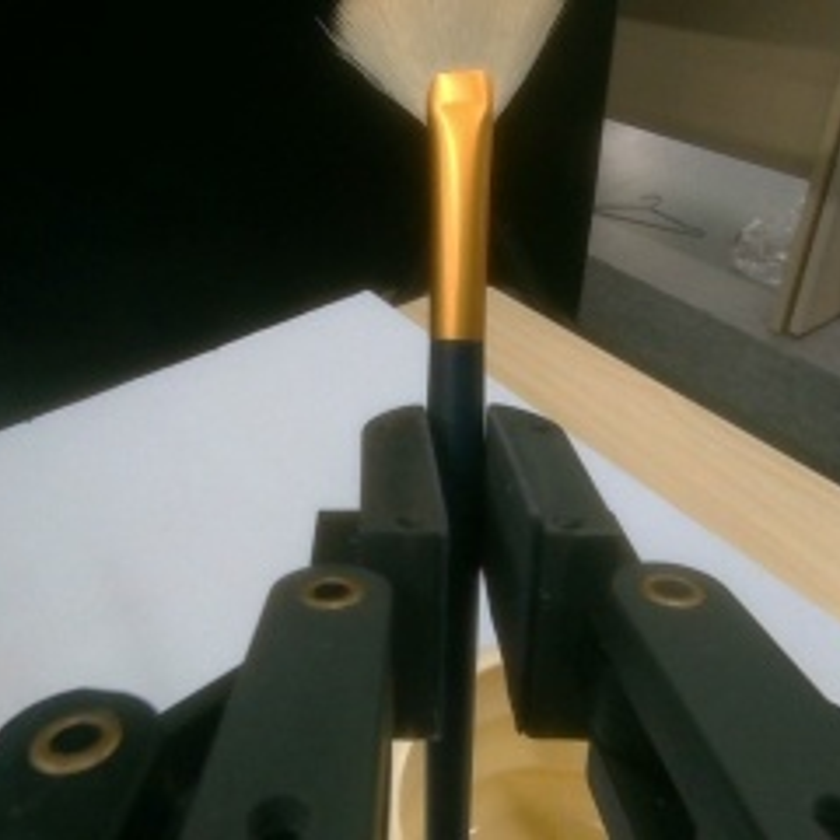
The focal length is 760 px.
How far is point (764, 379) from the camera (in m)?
1.672
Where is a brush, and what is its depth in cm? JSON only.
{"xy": [439, 50], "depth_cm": 8.6}
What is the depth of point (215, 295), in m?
0.730
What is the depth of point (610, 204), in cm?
227.5
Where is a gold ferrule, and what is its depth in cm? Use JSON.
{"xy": [460, 103], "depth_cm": 8.4}
